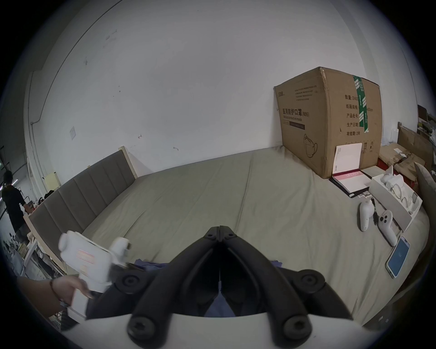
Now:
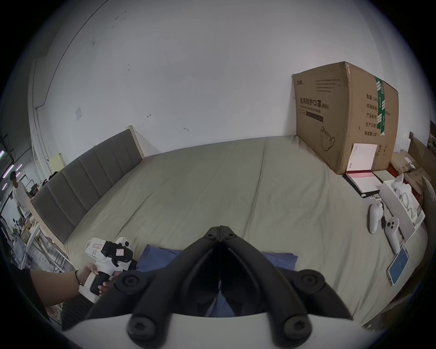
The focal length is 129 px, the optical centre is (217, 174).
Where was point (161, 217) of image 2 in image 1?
[153, 233]
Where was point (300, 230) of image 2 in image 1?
[286, 237]
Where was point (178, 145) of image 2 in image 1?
[169, 164]
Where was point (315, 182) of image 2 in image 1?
[300, 190]
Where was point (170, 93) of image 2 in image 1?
[159, 114]
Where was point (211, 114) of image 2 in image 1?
[199, 133]
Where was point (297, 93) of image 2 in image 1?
[280, 104]
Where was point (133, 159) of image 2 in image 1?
[127, 180]
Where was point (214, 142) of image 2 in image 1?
[204, 159]
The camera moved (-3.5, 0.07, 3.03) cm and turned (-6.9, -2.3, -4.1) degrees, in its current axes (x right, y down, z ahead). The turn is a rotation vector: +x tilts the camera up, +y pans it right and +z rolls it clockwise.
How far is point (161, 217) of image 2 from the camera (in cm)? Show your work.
In image 1: (153, 233)
Lens distortion: too large to triangulate
Depth by eye ≈ 44.5 cm
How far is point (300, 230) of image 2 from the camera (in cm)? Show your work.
In image 1: (286, 237)
Lens distortion: too large to triangulate
Depth by eye ≈ 29.0 cm
